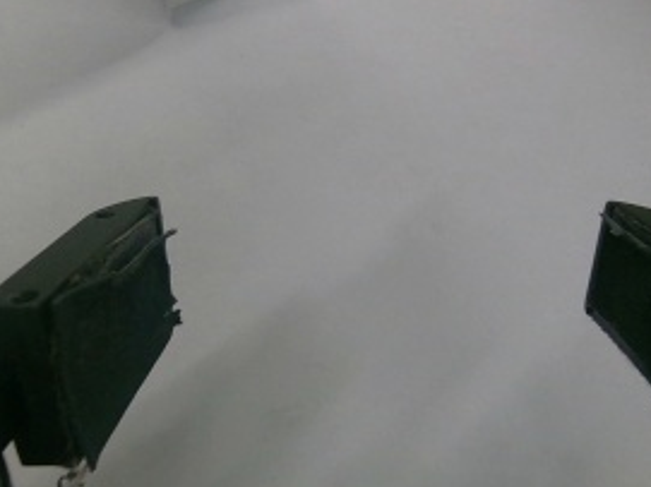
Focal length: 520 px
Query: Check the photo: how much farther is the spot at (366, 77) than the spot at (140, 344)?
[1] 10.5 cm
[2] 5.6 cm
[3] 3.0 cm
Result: 1
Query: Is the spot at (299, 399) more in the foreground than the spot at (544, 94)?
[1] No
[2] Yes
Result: 2
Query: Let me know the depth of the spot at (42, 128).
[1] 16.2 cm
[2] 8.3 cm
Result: 1
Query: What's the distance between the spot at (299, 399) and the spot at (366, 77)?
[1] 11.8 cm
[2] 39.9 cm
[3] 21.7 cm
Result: 1
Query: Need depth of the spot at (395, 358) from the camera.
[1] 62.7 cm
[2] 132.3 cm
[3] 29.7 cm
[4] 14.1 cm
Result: 4
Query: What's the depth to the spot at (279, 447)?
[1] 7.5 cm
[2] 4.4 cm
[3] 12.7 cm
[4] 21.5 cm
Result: 3
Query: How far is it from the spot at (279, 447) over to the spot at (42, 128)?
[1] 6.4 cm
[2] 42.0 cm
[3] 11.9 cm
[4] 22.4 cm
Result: 3
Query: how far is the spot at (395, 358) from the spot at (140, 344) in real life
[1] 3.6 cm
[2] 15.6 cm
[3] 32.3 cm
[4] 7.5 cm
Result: 4
